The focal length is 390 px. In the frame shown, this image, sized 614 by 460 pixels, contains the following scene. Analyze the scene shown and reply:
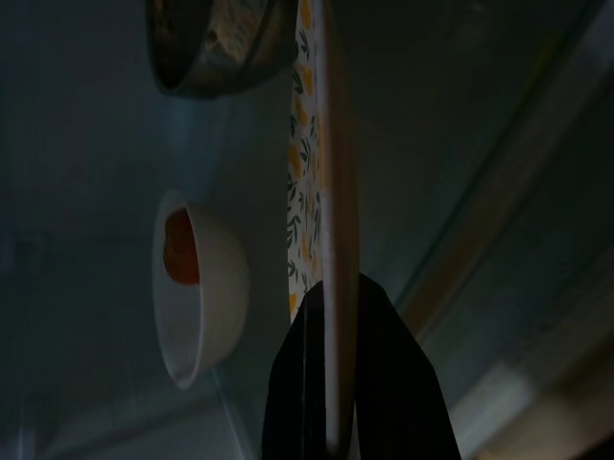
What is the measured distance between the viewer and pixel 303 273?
0.147 metres

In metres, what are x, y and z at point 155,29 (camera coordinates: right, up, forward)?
(-0.097, 0.128, 0.248)

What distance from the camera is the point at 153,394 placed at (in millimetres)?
342

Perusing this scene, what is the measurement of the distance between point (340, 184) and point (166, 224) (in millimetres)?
255

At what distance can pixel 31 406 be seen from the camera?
0.307 m

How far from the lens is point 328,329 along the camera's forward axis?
0.071m

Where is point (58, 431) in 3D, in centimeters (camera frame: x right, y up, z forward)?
(-19.4, -16.2, 30.0)

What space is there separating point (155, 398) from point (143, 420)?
0.066 ft

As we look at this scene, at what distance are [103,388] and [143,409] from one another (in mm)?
40

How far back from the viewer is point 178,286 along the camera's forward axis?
33.4 centimetres

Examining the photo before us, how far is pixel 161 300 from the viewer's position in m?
0.348

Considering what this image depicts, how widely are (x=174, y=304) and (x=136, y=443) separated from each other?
0.374ft

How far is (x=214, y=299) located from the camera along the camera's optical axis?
25.2 cm

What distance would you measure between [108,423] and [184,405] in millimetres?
61

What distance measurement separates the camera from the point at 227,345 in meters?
0.284

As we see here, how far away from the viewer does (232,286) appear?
0.262 m

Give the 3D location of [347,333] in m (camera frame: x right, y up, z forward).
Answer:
(0.008, -0.020, 0.071)
